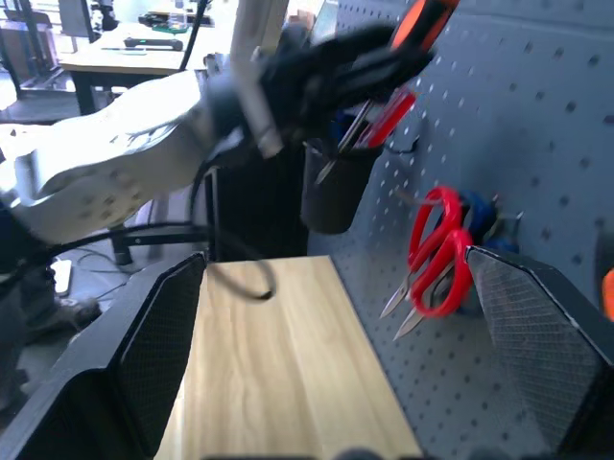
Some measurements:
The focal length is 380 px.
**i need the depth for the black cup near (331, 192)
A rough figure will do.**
15 in

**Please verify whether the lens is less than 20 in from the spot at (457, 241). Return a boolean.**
True

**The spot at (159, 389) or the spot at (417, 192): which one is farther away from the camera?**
The spot at (417, 192)

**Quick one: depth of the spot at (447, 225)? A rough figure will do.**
10 in

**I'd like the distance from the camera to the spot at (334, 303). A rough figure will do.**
22 in

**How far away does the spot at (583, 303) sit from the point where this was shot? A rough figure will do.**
3 in

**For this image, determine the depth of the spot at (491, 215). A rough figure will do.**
10 in

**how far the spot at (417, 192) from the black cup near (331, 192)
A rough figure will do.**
3 in

